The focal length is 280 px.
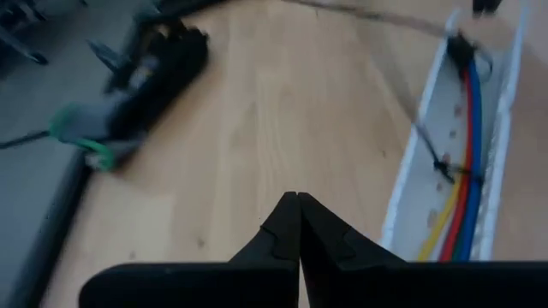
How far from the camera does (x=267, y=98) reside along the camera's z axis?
0.313 m

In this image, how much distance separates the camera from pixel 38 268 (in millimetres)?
263

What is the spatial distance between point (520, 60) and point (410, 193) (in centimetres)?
16.4

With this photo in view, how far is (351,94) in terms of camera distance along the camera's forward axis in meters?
0.280

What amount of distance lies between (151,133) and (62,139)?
0.091m

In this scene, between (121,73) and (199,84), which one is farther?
(121,73)

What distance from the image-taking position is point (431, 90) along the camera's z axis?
25.4 centimetres

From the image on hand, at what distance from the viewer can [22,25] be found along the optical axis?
304.9cm

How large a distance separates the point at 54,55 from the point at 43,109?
0.801 m

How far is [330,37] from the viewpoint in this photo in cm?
33.8

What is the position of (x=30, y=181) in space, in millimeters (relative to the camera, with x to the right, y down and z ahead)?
(-1421, 148, 1588)

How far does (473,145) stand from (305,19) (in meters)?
0.265

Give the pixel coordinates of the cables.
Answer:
[463,171]

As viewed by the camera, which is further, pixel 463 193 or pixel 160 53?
pixel 160 53

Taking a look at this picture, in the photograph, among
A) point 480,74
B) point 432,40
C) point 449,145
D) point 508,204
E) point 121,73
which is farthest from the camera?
point 121,73

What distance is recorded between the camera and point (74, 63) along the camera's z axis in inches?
90.42

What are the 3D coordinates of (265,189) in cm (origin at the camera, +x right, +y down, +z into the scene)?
(-1.0, 3.0, 25.0)

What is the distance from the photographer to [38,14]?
10.230 ft
